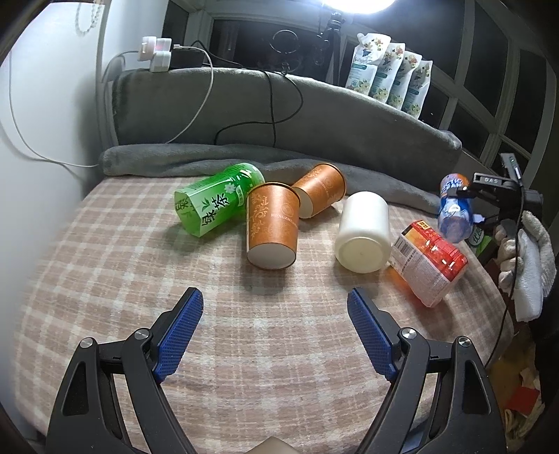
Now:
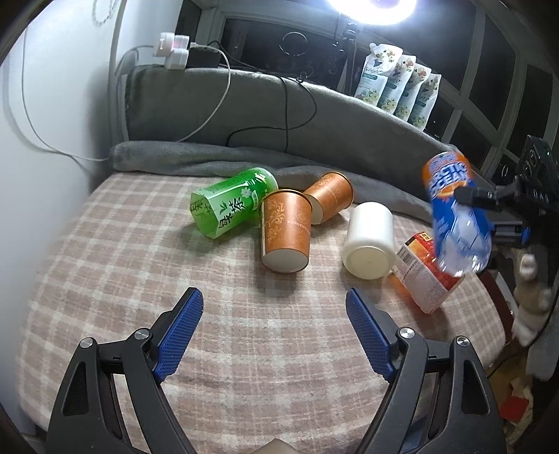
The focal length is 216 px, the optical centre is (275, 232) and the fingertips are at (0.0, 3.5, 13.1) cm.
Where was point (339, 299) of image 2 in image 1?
[331, 295]
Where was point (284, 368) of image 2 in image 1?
[271, 370]
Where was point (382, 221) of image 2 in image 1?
[375, 211]
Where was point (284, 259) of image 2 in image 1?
[269, 254]
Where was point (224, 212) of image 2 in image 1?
[206, 209]
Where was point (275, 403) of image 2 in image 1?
[261, 408]
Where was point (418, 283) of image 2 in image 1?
[417, 275]
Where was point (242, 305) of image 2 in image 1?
[227, 304]
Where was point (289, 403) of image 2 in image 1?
[276, 407]
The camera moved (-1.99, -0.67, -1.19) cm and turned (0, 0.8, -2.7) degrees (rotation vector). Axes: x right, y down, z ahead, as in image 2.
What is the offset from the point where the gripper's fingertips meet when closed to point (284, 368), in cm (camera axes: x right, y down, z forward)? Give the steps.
In image 1: (271, 370)
Lens distortion: too large to triangulate
Estimated depth ≈ 17.0 cm
Right of the camera ≈ 0.8 cm
Down from the camera ≈ 12.5 cm
From the fingertips = (right, down, depth) - fingertips = (0.8, 12.5, 17.0) - (0.0, 3.5, 13.1) = (0.8, 9.0, 3.9) cm
If I closed now, would that point be between the fingertips? no
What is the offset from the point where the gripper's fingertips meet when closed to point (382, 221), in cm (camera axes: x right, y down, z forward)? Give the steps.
In image 1: (375, 211)
Lens distortion: too large to triangulate
Estimated depth ≈ 26.5 cm
Right of the camera ≈ 14.4 cm
Down from the camera ≈ -1.4 cm
From the fingertips = (right, down, depth) - fingertips = (14.4, -1.4, 26.5) - (0.0, 3.5, 13.1) = (14.4, -4.9, 13.4) cm
If I closed now, would that point be between the fingertips? no
